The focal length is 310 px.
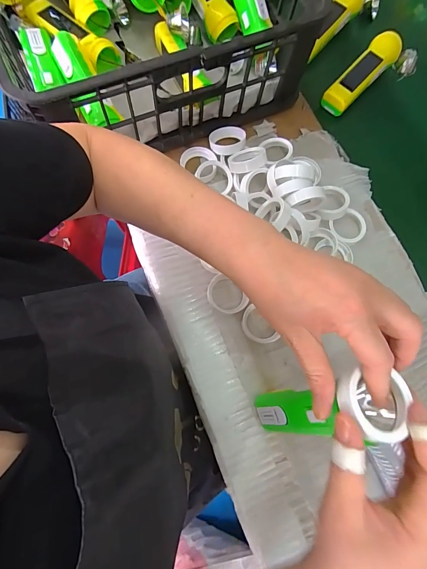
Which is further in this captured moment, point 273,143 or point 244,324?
point 273,143

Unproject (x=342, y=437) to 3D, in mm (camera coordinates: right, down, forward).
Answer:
(85, 101, 201)

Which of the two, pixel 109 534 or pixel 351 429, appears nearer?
pixel 109 534

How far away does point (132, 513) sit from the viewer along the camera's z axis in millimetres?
187

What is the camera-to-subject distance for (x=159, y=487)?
225 millimetres

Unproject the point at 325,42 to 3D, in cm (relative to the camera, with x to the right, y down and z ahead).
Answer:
(17.8, -38.6, 48.8)

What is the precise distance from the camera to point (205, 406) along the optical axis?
1.195 ft

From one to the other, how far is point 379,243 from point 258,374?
0.244m

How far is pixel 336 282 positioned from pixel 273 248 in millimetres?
51

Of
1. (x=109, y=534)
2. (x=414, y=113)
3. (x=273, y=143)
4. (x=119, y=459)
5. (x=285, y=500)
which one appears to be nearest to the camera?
(x=109, y=534)

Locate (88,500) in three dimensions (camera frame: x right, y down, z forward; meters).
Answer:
(-0.063, 0.109, 0.154)

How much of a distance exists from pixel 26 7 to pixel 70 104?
25.7 cm

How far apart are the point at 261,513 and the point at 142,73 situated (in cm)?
49.1

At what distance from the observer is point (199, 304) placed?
389 mm

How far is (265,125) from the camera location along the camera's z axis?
46.6 cm

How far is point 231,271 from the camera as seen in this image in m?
0.229

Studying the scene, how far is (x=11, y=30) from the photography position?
42.9cm

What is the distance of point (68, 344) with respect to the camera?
0.189m

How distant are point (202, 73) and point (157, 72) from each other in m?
0.113

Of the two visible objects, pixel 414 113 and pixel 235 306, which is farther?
pixel 414 113

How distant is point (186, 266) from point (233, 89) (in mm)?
243

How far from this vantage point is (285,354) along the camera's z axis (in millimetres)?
383

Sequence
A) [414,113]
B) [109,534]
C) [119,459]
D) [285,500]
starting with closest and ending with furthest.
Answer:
[109,534]
[119,459]
[285,500]
[414,113]
